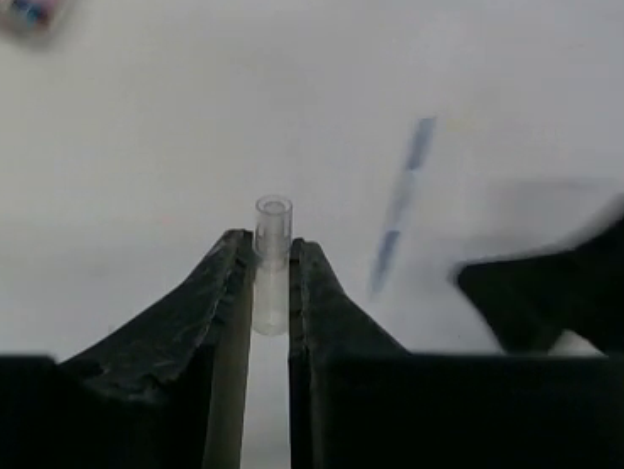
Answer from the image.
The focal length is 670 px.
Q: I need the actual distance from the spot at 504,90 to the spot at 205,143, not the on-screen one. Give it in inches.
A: 10.9 inches
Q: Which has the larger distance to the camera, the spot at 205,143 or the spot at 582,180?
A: The spot at 582,180
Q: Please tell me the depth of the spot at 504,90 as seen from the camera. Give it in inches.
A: 21.7 inches
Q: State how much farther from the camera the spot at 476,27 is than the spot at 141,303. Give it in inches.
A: 5.8 inches
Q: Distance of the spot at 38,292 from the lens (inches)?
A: 13.9 inches
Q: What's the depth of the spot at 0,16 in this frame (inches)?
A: 12.4 inches
